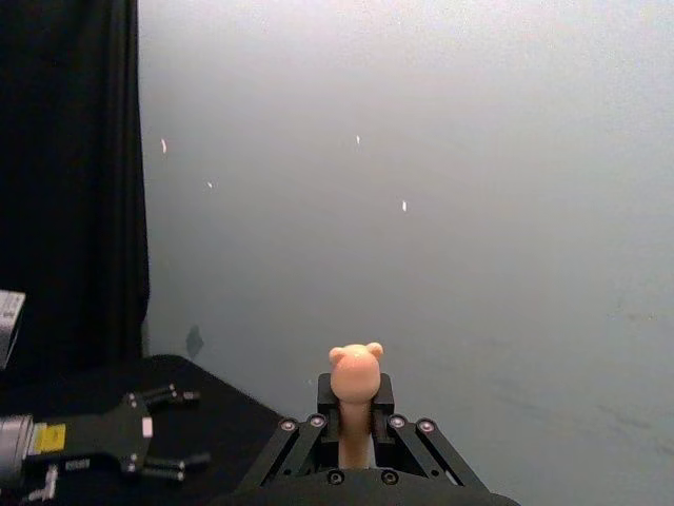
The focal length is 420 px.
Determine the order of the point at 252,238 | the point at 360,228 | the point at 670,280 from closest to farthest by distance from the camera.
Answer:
the point at 670,280, the point at 360,228, the point at 252,238

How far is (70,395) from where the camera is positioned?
718mm

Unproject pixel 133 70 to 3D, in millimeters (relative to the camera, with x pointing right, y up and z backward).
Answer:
(-461, 419, -941)

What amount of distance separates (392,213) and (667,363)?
0.312m

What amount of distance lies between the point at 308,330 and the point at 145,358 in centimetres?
43.0

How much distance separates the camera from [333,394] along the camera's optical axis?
0.475 feet

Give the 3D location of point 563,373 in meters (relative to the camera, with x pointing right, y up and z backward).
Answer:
(0.228, -0.120, -0.409)

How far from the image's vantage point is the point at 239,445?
0.600 m

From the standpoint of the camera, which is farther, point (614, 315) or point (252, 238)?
point (252, 238)

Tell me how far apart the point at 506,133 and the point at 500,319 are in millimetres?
198

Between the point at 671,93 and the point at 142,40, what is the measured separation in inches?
39.11

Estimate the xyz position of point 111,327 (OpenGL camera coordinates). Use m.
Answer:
(-0.510, -0.169, -0.941)

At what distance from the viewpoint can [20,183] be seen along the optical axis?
838mm

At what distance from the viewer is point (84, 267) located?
0.931 m

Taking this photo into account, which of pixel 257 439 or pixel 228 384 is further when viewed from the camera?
pixel 228 384

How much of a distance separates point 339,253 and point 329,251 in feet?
0.067

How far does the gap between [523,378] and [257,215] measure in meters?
0.470

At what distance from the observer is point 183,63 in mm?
830

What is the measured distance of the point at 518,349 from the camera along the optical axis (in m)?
0.437

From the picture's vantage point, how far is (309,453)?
0.392ft

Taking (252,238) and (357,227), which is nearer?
(357,227)

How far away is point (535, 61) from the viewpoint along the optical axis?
0.407 metres

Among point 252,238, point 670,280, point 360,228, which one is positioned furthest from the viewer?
point 252,238
